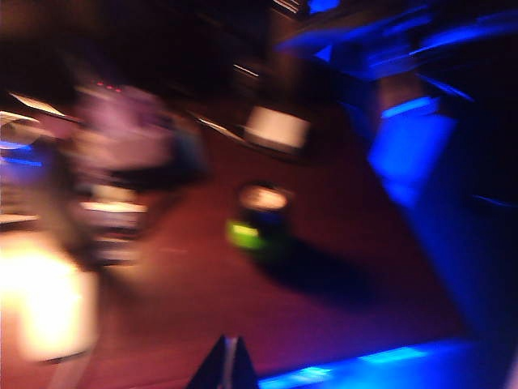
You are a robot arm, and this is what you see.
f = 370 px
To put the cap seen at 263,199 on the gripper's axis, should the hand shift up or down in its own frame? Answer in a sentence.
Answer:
You'd move down.
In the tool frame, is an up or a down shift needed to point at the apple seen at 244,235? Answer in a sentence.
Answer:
Move the gripper down.
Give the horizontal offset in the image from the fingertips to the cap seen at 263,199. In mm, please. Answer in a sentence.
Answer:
My estimate is 3 mm to the right.
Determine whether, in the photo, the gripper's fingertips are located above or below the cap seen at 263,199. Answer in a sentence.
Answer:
In the photo, the gripper's fingertips are below the cap seen at 263,199.
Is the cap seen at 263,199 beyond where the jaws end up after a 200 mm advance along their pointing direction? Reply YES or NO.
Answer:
YES
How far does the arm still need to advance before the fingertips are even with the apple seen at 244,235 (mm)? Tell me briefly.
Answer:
Approximately 337 mm.
